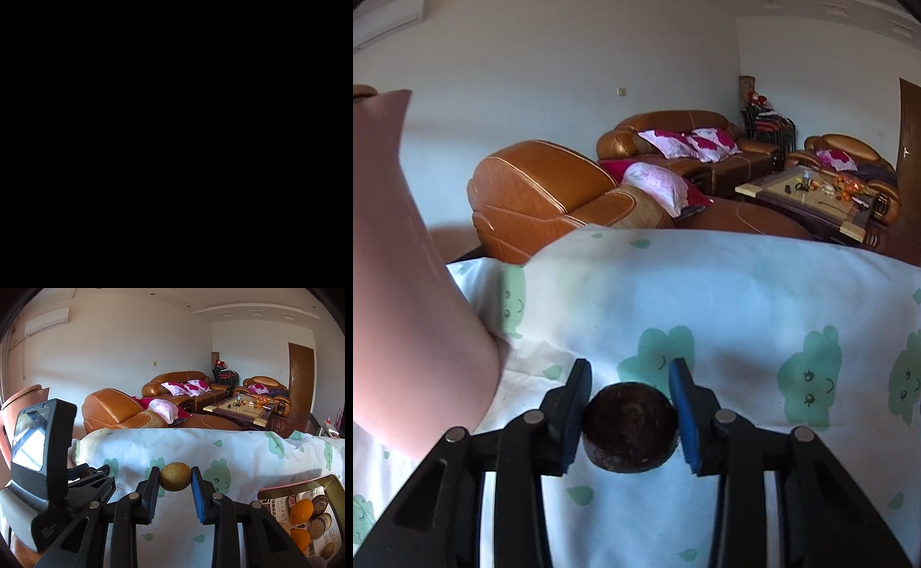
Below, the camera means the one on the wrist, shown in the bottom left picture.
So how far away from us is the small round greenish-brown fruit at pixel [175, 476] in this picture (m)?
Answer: 0.108
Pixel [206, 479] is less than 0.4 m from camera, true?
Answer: Yes.
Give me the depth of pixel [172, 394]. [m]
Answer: 2.175
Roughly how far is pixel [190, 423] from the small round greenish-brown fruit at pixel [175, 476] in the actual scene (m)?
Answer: 1.259
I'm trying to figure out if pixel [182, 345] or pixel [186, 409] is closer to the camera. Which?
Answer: pixel [186, 409]
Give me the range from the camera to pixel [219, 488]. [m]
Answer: 0.181
